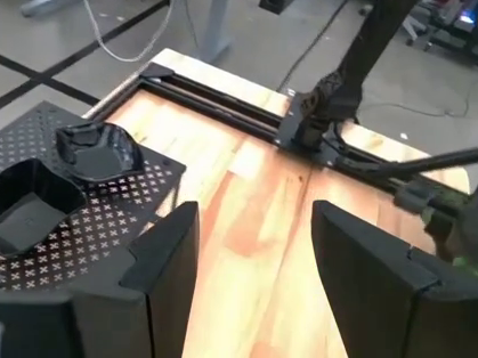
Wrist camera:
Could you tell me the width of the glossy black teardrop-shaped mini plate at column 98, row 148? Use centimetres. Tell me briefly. Best guess: 9.0 centimetres.
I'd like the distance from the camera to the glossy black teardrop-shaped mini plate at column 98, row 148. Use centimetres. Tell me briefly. It's about 43.8 centimetres away.
